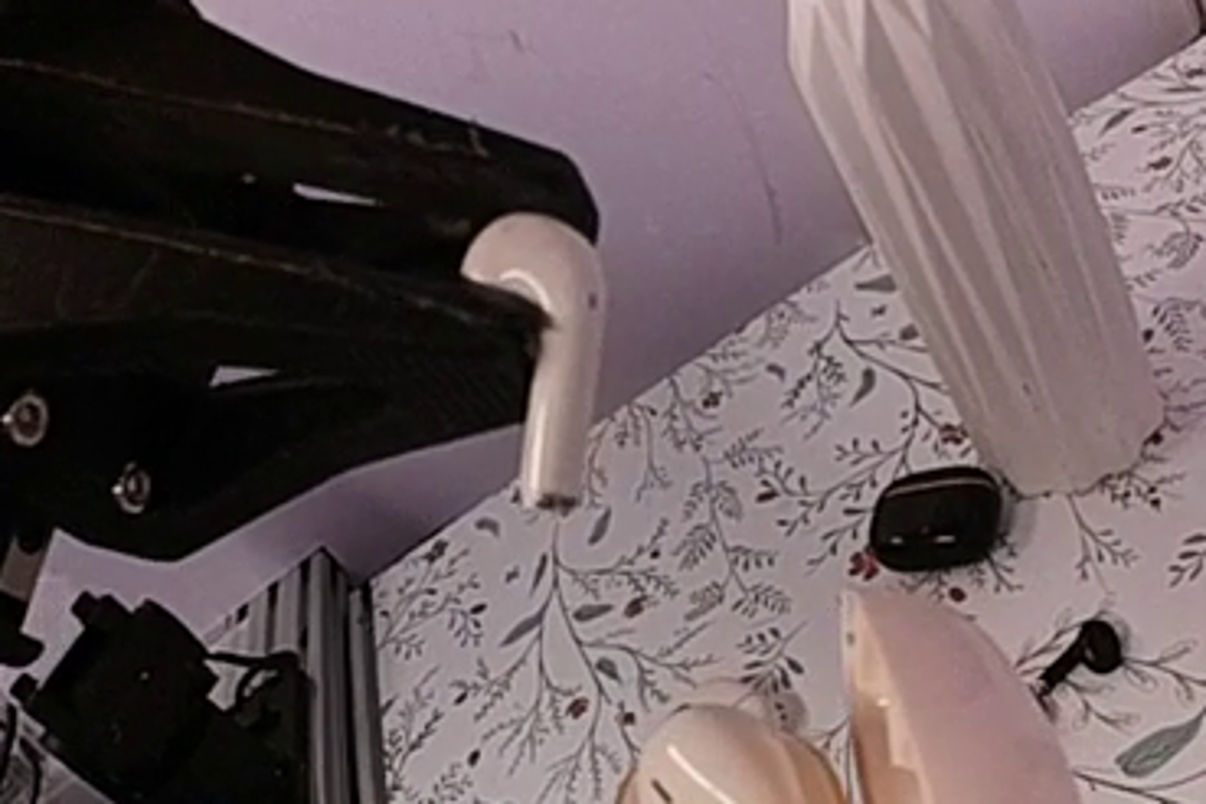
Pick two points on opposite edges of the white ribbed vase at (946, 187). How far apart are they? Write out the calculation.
Physical span: about 7.5 cm
Opposite edges: (868, 225), (1066, 130)
Span in the image = sqrt((1066 - 868)^2 + (225 - 130)^2) = 220 px
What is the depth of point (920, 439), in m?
0.50
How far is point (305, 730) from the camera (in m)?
0.56
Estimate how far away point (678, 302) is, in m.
0.70
